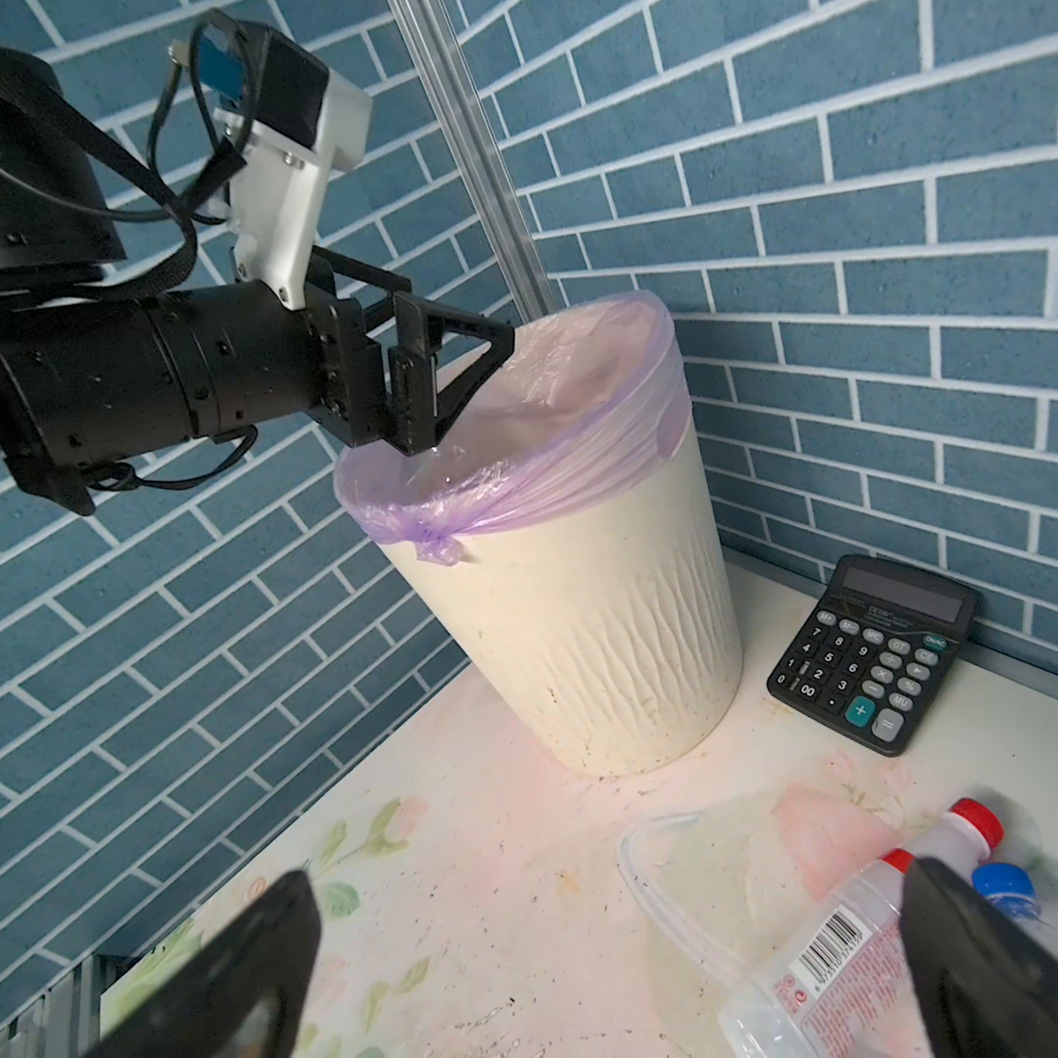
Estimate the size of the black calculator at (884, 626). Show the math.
Real size: about 15.1 cm
Opposite edges: (830, 726), (916, 568)
Size in pixels = sqrt((916 - 830)^2 + (726 - 568)^2) = 180 px
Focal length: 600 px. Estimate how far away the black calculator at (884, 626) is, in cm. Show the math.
Distance from the camera = focal length * real size / size in pixels = 600 * 15.1 / 180 = 50.3 cm
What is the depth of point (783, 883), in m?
0.416
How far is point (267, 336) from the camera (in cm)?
25.8
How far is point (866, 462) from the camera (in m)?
0.490
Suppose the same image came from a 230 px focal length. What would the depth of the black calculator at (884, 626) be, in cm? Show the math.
Distance from the camera = focal length * real size / size in pixels = 230 * 15.1 / 180 = 19.3 cm
